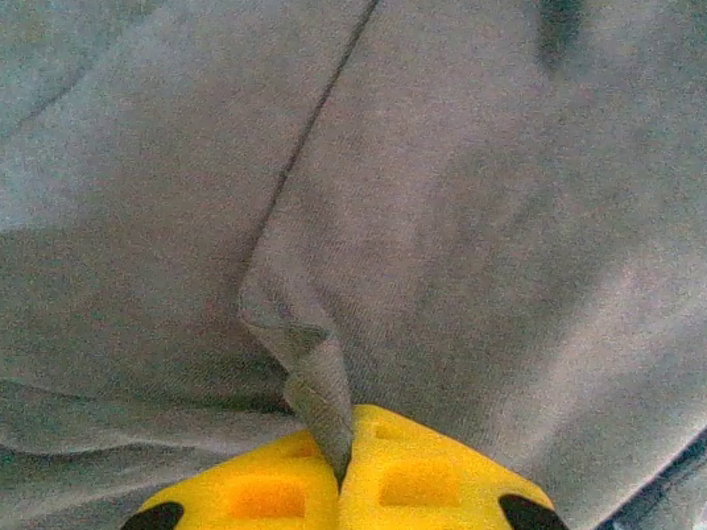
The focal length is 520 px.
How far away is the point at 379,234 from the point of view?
10.7 centimetres

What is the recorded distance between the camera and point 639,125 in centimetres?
12.9

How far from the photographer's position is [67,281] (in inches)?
3.87

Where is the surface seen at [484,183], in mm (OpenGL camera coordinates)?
(29, 18, -116)

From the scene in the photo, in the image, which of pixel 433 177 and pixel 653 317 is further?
pixel 653 317

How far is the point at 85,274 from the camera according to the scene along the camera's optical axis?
99 mm

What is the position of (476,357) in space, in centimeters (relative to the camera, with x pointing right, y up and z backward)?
(2.8, -2.1, -11.9)

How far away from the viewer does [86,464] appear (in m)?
0.099

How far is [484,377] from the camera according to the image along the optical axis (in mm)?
119

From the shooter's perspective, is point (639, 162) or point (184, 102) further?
point (639, 162)

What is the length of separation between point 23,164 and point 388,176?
6.7 cm

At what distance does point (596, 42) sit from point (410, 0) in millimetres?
48

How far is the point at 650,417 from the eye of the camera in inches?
5.47

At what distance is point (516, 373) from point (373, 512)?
0.224ft

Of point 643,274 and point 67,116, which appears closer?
point 67,116

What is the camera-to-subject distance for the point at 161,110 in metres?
0.093

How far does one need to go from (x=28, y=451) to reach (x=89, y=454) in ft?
0.034
